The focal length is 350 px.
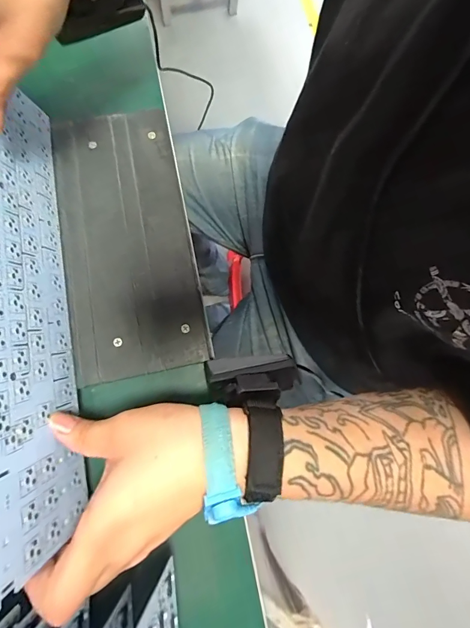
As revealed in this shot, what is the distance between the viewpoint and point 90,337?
11.69 inches

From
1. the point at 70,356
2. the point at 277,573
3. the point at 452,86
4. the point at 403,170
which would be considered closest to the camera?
the point at 452,86

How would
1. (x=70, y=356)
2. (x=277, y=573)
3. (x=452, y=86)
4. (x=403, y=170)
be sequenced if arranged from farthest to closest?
1. (x=277, y=573)
2. (x=70, y=356)
3. (x=403, y=170)
4. (x=452, y=86)

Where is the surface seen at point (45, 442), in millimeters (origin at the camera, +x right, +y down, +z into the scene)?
(-130, 83, 248)

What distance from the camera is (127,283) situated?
0.993ft

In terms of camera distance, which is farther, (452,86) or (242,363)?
(242,363)

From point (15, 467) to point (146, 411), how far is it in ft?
0.263

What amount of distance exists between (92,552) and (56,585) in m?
0.023

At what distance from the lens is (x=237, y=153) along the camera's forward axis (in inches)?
19.44

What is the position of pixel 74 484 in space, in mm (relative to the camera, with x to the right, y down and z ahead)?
(-119, 119, 273)

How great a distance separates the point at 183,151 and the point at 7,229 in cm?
36.5

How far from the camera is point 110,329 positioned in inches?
11.74

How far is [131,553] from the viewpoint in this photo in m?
0.224

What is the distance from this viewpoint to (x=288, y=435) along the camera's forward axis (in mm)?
251

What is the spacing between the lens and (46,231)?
27.4cm

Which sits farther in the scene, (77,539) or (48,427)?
(48,427)

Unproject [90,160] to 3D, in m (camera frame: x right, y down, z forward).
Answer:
(-0.139, -0.148, 0.301)

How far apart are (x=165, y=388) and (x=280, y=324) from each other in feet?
0.720

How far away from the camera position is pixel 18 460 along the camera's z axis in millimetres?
222

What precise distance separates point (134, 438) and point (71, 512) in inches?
3.31

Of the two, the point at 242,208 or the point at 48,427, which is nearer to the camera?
the point at 48,427

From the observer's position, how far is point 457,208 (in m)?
0.174

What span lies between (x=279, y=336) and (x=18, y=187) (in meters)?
0.358
